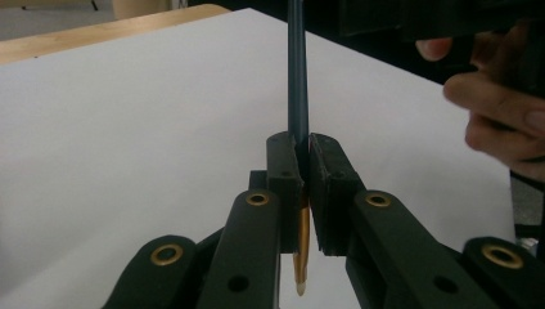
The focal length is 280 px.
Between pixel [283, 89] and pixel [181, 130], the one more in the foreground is pixel [181, 130].
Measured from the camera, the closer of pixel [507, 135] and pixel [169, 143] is pixel [507, 135].
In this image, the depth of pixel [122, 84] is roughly 11.9 in.
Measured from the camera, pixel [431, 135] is 13.5 in away.
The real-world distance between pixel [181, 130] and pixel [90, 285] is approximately 5.8 in.
